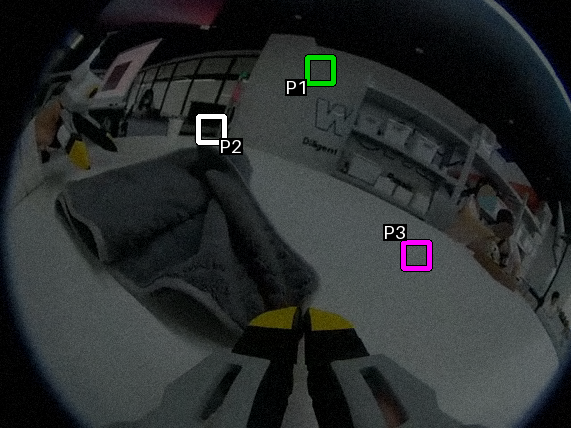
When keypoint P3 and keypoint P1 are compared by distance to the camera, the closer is keypoint P3.
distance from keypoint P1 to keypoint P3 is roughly 2.89 m
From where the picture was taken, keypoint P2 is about 2.34 m away.
